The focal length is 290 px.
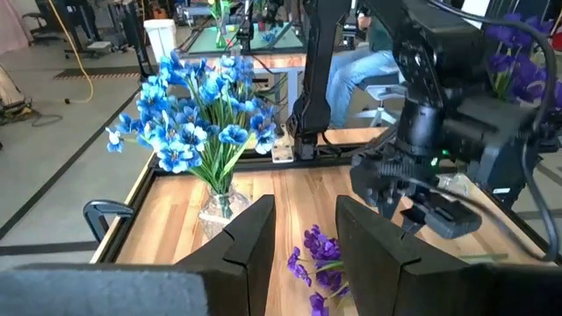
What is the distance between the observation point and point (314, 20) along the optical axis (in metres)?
0.486

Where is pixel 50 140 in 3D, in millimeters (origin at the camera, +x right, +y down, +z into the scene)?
(-2200, -193, 2665)

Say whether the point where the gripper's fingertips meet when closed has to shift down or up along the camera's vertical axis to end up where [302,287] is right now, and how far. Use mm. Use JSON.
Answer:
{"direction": "down", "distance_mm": 175}

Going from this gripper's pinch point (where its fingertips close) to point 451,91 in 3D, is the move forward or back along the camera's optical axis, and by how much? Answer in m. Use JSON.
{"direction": "forward", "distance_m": 0.164}

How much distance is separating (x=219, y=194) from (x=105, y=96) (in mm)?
3846

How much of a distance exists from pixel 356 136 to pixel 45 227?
6.477ft

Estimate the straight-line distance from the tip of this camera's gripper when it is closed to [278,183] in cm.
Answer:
53.6

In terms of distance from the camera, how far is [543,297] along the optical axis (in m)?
0.036

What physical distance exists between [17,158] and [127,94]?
145.4 cm

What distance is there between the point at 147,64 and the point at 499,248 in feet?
14.616

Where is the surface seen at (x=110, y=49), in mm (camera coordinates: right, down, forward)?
(-3026, -1944, 4941)

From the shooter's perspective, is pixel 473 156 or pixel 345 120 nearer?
pixel 473 156

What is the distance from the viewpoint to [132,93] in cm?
355.8

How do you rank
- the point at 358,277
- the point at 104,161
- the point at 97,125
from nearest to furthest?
1. the point at 358,277
2. the point at 104,161
3. the point at 97,125

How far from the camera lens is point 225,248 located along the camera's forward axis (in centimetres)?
6.4

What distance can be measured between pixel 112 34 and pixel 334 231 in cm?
592.0

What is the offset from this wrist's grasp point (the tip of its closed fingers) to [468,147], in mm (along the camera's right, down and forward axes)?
(164, -32, 154)

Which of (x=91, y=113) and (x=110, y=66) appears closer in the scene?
(x=91, y=113)

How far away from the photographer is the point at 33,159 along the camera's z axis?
2394mm

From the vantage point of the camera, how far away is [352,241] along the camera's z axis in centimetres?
8.6

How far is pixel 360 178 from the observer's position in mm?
344

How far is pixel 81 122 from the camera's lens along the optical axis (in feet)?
9.669

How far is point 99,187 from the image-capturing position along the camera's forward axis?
6.739ft

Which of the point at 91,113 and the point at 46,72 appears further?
the point at 46,72

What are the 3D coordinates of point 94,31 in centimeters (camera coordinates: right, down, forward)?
(-324.2, -222.5, 484.3)

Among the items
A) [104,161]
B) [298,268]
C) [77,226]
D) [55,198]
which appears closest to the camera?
[298,268]

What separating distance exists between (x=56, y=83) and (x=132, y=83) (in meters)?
1.088
